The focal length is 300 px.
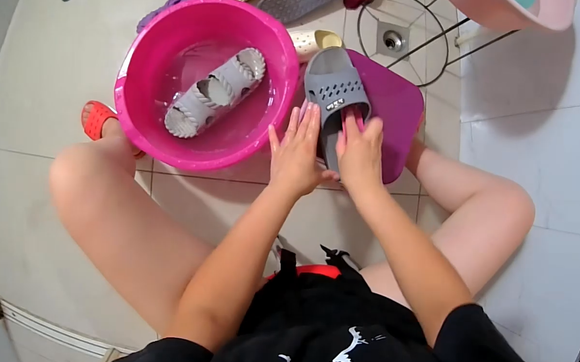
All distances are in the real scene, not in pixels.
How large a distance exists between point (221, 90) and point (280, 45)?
7.10 inches

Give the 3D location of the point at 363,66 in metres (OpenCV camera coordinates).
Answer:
(0.145, -0.232, 0.554)

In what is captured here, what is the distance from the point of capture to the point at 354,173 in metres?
0.454

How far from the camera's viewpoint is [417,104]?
22.65 inches

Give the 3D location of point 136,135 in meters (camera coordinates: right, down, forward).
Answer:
(-0.327, -0.089, 0.563)

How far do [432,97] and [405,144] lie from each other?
0.462 m

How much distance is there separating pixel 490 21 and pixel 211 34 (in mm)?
670

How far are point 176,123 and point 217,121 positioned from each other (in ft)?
0.352

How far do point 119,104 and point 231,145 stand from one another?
11.46 inches

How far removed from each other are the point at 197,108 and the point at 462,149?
2.820ft

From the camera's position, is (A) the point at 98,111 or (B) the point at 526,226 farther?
(A) the point at 98,111

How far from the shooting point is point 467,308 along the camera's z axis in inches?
10.49

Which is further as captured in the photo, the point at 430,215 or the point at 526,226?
the point at 430,215

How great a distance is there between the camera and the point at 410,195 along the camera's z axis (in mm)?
916

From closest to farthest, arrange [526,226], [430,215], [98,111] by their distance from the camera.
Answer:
[526,226]
[98,111]
[430,215]

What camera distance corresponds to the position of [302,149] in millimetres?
482

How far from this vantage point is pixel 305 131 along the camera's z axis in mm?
507

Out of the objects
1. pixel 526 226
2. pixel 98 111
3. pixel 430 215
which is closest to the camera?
pixel 526 226

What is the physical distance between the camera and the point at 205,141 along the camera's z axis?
717mm

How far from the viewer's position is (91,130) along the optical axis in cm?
67.5

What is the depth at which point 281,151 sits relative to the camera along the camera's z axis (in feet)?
1.656

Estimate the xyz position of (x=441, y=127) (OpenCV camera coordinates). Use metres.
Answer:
(0.514, -0.179, 0.905)
